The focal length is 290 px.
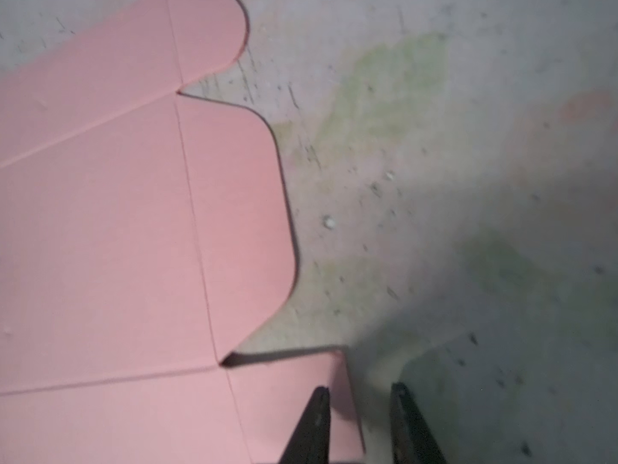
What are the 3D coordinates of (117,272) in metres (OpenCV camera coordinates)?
(-0.088, 0.018, 0.154)

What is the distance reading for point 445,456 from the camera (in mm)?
87

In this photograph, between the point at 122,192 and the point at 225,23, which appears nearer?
the point at 225,23

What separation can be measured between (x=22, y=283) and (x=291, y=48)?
171 mm

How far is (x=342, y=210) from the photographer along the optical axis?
0.100 metres

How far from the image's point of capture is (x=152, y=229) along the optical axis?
14.9 cm

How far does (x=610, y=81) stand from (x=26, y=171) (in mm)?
246

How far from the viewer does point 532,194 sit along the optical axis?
0.249 ft

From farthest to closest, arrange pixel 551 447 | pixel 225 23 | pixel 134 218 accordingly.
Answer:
pixel 134 218, pixel 225 23, pixel 551 447

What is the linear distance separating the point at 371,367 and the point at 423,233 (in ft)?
0.151

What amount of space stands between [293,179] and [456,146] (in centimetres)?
5.6

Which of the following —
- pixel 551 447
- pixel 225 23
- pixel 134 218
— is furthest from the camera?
pixel 134 218

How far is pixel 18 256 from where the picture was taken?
172mm

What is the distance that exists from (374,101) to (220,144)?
0.203 ft

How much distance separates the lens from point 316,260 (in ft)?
0.342

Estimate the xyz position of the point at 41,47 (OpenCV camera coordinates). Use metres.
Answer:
(-0.122, -0.081, 0.160)

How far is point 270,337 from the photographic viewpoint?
0.112 meters

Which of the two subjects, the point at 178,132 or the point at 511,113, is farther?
the point at 178,132

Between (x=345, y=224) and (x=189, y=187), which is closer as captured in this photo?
(x=345, y=224)

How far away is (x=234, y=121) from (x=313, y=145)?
0.035 meters

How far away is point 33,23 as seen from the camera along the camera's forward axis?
162 mm

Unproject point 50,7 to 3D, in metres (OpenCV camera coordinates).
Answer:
(-0.116, -0.097, 0.157)

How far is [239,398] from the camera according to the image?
0.387ft
